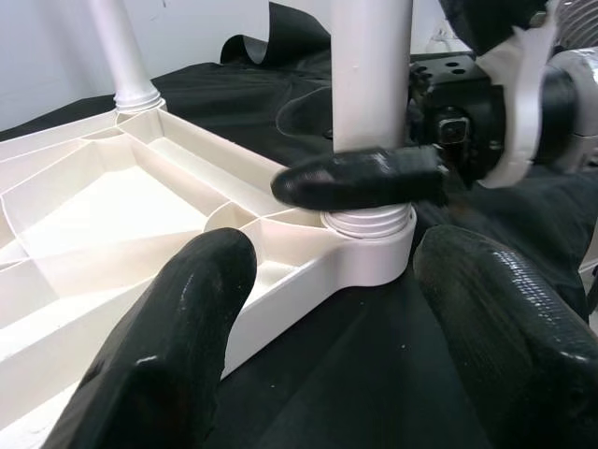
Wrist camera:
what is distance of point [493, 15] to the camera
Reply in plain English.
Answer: About 142 millimetres.
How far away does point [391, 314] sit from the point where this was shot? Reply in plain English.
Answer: I'd estimate 216 millimetres.
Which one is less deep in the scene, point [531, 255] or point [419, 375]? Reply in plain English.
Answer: The nearer one is point [419, 375].
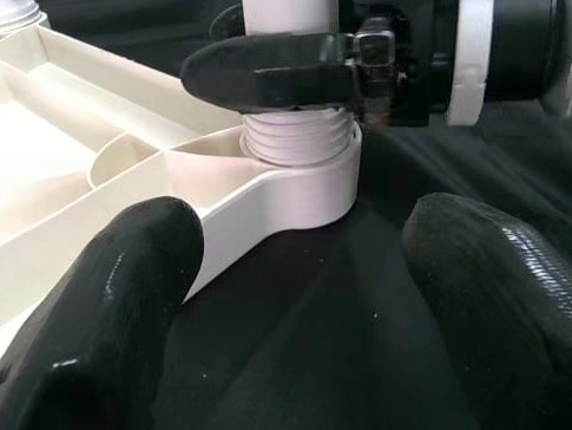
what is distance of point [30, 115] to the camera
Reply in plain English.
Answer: About 324 millimetres.
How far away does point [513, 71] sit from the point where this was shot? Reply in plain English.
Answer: I'd estimate 162 millimetres.
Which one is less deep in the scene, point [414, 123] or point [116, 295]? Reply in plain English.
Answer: The nearer one is point [116, 295].
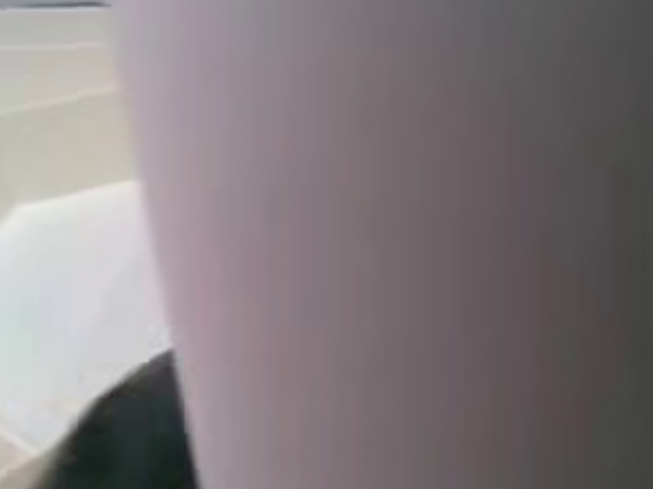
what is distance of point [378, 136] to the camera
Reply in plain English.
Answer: About 48 millimetres.
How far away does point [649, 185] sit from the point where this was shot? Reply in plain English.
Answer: I'd estimate 45 millimetres.
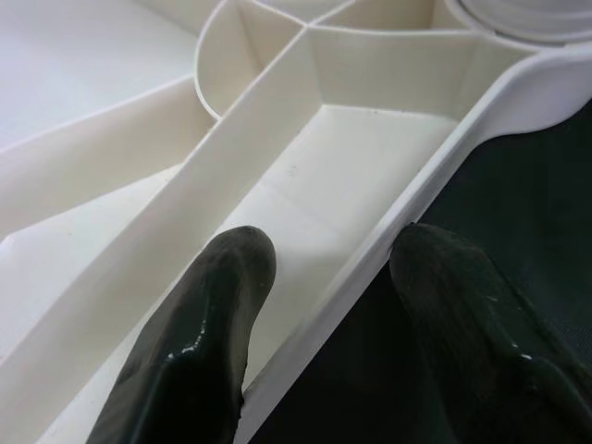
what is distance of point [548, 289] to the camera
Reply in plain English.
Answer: About 103 millimetres.
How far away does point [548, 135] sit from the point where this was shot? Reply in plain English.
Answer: I'd estimate 117 millimetres.
